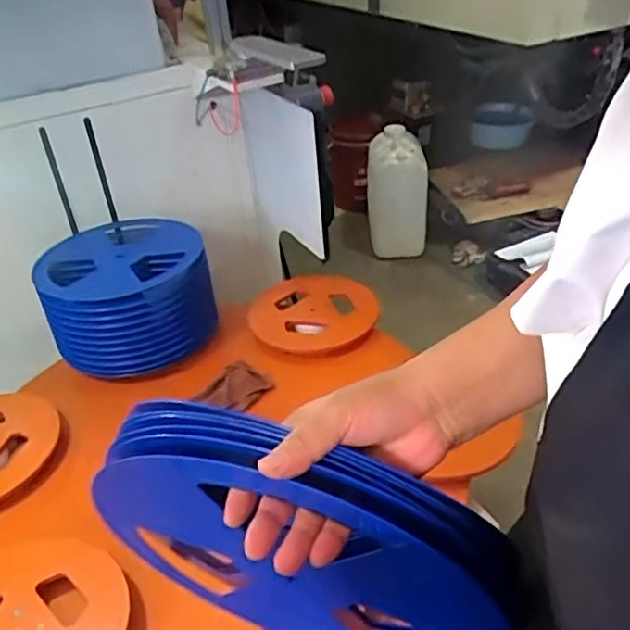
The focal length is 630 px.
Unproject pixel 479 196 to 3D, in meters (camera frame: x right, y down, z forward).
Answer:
(0.641, -0.460, 2.461)

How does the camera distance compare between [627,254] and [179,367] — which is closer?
[627,254]

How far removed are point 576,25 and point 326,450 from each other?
201.6 centimetres

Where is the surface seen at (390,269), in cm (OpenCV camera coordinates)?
(29.2, -17.8, 244.5)

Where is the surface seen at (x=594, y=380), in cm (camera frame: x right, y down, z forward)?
(13.4, 3.1, 30.2)

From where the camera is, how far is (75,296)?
1132mm

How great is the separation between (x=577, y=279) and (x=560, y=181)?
8.102 ft

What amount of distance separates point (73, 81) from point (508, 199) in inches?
68.56

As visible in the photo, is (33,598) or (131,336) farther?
(131,336)

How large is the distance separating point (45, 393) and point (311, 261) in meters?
0.715

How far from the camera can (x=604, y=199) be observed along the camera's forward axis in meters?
0.299

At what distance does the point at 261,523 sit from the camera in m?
0.361

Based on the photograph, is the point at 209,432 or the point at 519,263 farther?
the point at 519,263

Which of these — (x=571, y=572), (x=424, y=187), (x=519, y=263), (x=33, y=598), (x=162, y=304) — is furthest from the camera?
(x=424, y=187)

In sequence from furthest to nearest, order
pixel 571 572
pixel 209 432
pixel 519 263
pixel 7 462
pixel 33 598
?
1. pixel 519 263
2. pixel 7 462
3. pixel 33 598
4. pixel 209 432
5. pixel 571 572

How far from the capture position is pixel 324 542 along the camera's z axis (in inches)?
14.10

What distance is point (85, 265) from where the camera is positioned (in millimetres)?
1248

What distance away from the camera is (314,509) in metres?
0.373

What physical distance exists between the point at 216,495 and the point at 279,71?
3.304ft

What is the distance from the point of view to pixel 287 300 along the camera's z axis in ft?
4.526

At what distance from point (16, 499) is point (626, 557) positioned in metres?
1.012

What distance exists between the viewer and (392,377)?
378 mm

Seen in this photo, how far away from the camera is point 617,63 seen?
2228mm
